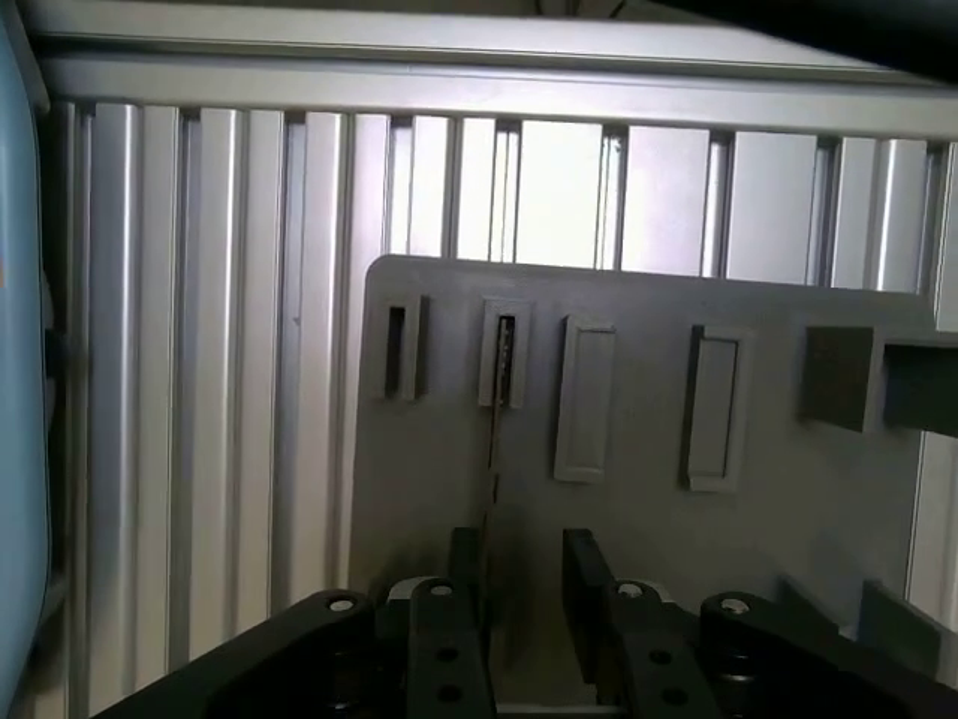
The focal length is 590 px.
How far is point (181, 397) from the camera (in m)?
0.227
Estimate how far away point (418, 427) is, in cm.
21.8
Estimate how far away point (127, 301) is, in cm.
22.5
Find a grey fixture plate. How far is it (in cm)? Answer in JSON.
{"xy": [816, 505], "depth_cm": 21.5}
